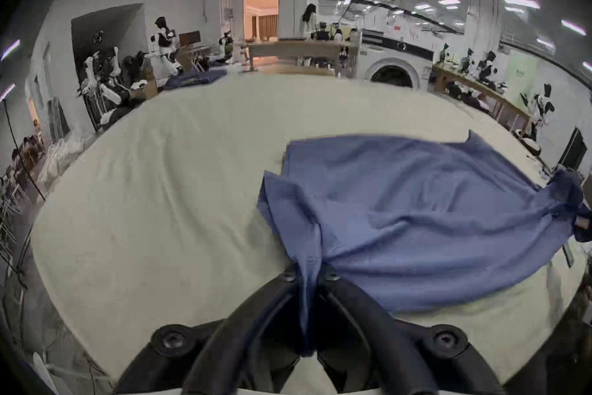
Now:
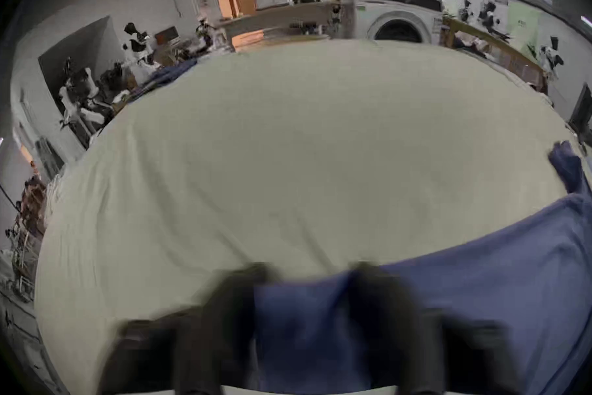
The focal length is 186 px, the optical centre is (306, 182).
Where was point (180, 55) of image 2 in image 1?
[199, 61]
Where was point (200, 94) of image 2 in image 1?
[239, 98]
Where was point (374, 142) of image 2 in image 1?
[336, 134]
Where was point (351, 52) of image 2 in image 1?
[343, 90]
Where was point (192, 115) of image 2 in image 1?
[237, 109]
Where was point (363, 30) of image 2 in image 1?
[362, 72]
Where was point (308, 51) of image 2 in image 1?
[314, 84]
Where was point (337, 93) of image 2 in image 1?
[325, 112]
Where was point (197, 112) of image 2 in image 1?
[241, 108]
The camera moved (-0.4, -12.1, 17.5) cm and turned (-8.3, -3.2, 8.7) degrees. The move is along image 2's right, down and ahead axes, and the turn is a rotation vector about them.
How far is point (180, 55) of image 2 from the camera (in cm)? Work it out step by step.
In image 1: (199, 61)
Lens distortion: too large to triangulate
Depth by eye: about 251.6 cm
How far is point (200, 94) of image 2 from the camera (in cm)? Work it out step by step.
In image 1: (239, 98)
Lens distortion: too large to triangulate
Depth by eye: about 32.0 cm
